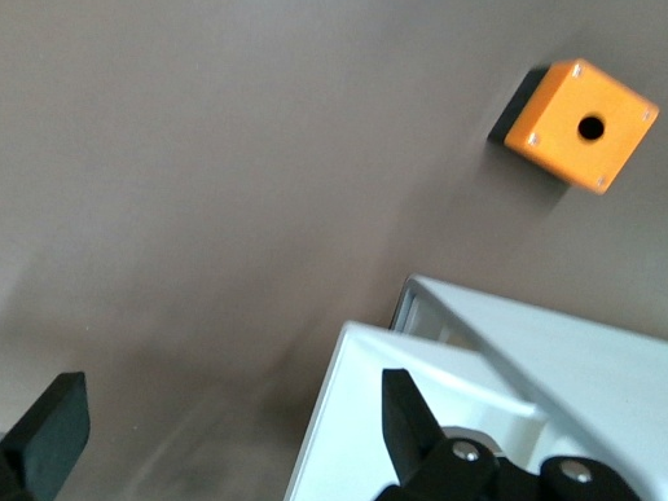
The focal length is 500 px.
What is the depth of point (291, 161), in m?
0.44
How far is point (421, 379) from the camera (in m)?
0.26
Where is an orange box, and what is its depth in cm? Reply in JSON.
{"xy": [572, 118], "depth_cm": 37.3}
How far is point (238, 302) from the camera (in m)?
0.46
